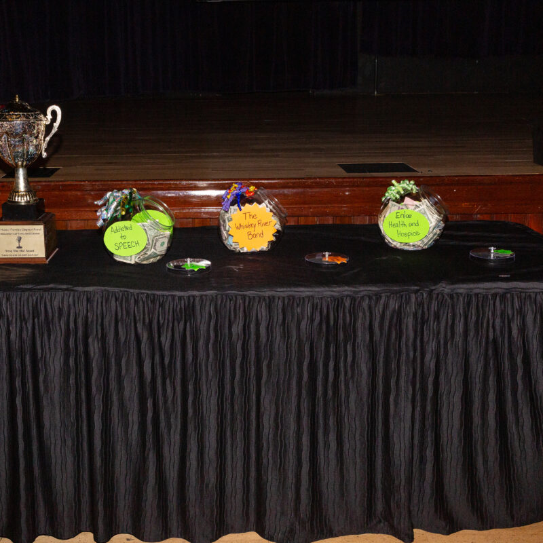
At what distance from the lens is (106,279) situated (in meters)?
1.49

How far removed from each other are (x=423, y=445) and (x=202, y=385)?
18.8 inches

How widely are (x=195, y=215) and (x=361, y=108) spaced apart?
14.6 ft

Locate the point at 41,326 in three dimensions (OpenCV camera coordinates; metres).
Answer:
(-0.45, 0.11, 1.46)

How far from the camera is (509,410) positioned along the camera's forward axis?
152 cm

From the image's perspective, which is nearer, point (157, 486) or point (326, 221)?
point (157, 486)

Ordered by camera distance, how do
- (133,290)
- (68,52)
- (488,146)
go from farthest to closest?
(68,52), (488,146), (133,290)

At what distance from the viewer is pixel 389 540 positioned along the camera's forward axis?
1646 mm

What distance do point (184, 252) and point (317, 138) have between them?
9.11 feet

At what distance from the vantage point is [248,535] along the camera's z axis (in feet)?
5.50

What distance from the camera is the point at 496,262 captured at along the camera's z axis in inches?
63.1

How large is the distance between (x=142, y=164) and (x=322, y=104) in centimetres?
434

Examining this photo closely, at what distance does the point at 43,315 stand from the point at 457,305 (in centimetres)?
82

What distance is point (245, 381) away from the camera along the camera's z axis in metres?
1.50

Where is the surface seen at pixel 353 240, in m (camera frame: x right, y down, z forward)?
(0.20, -0.07, 1.79)

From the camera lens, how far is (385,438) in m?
1.54

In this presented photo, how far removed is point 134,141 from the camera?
4262 millimetres

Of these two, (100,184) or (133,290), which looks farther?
(100,184)

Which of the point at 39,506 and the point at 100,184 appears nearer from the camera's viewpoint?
the point at 39,506

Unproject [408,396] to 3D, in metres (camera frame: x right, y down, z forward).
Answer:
(0.28, 0.25, 1.52)

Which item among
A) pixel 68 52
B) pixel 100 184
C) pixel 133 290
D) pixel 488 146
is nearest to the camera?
pixel 133 290

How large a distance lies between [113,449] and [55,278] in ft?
1.20

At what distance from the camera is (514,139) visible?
164 inches
